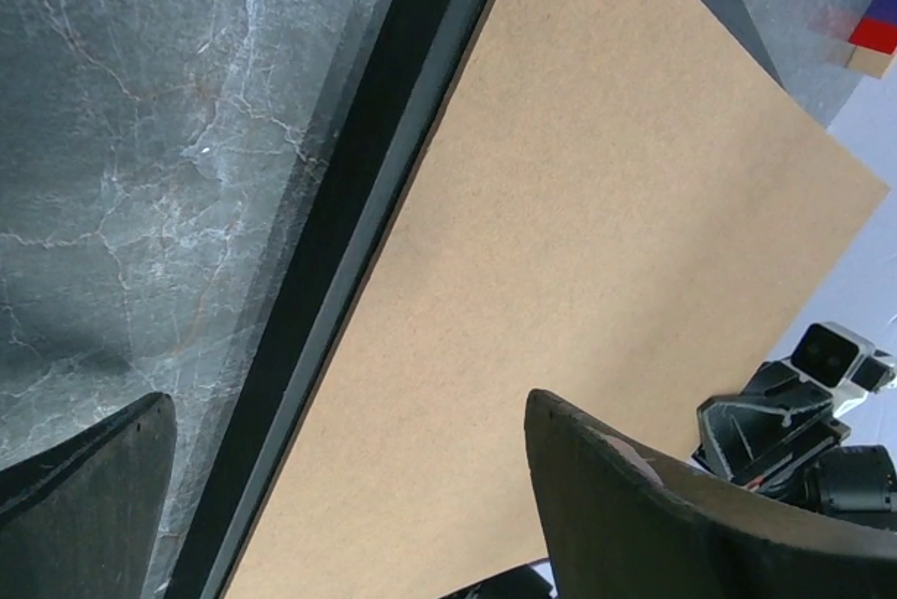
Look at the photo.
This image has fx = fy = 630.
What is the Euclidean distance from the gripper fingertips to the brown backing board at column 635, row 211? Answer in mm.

169

